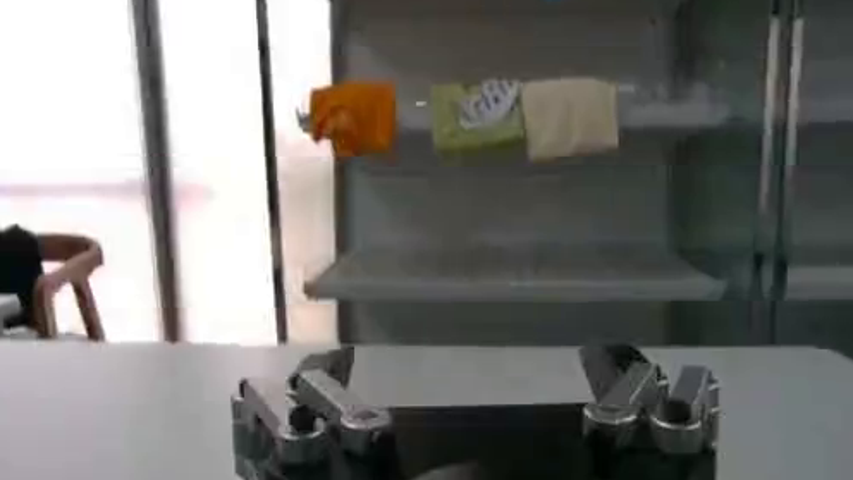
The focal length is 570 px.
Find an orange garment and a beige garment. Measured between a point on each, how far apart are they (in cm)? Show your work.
Orange garment: at (353, 107), depth ≈ 117.8 cm
Beige garment: at (571, 116), depth ≈ 115.7 cm
Offset across the image ≈ 44.8 cm
Depth offset = 117.8 - 115.7 = 2.1 cm
Distance = sqrt(offset across the image^2 + depth offset^2) = sqrt(44.8^2 + 2.1^2) = 44.8 cm
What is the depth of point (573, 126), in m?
1.157
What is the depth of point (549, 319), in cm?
156.5
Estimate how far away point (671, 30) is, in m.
1.478
